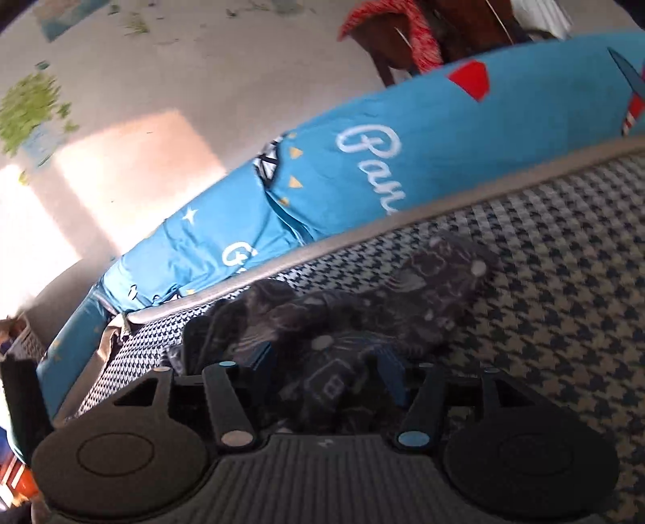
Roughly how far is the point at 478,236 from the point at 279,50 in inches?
49.77

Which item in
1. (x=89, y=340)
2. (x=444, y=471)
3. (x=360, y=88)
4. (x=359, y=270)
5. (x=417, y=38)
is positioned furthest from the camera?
(x=360, y=88)

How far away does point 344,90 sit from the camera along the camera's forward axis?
122.9 centimetres

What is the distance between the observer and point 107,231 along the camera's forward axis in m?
0.851

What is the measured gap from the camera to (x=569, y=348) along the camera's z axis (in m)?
0.165

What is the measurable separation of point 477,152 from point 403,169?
4.13 inches

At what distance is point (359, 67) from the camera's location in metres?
1.227

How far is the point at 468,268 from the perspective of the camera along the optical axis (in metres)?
0.266

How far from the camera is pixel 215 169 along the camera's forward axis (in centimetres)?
103.0

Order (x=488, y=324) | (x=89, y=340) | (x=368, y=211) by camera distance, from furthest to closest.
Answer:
(x=89, y=340)
(x=368, y=211)
(x=488, y=324)

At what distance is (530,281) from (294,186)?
0.342 metres

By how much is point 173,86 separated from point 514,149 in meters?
1.130

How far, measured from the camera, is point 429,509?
0.119 feet

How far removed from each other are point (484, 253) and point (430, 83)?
0.782ft

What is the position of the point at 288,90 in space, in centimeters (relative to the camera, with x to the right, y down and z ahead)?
(-15.4, -81.2, 110.2)

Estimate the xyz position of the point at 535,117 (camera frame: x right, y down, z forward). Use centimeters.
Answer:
(27.6, -21.2, 27.7)

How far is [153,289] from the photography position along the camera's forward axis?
652 millimetres

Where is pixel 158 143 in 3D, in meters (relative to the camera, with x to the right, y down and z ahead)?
(-0.604, -0.495, 0.887)

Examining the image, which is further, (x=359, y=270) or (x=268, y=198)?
(x=268, y=198)

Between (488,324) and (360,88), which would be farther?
(360,88)

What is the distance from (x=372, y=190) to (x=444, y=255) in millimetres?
161

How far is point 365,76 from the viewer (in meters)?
1.253

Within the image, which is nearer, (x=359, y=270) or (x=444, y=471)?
(x=444, y=471)
